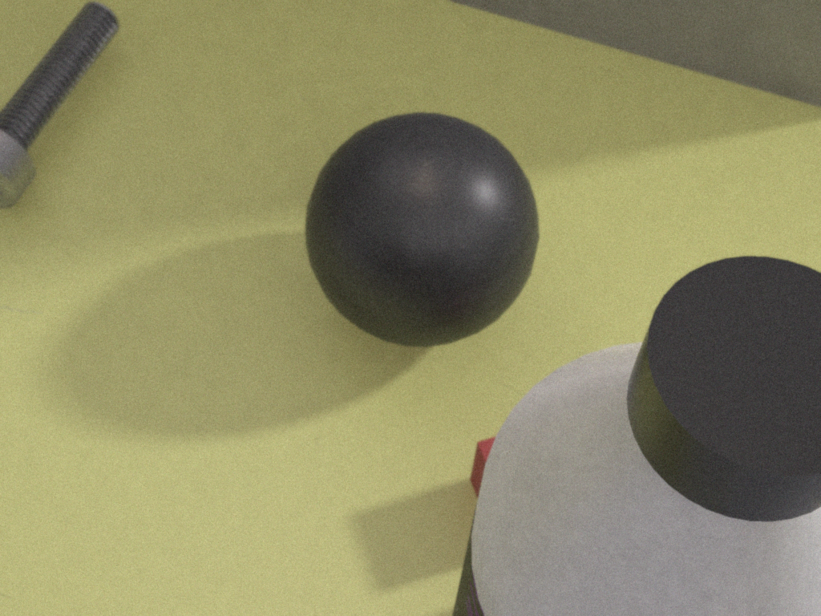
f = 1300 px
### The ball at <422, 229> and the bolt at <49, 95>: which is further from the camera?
the bolt

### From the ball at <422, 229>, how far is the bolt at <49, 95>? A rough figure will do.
0.12 m

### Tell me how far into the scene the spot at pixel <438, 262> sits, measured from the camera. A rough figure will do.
0.29 m

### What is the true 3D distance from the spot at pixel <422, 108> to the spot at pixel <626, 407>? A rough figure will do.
0.22 m

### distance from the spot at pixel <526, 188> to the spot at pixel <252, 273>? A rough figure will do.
0.08 m

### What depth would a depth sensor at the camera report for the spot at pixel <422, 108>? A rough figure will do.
0.37 m

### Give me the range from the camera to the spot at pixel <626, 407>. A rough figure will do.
0.17 m

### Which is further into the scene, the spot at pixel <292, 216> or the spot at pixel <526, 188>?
the spot at pixel <292, 216>

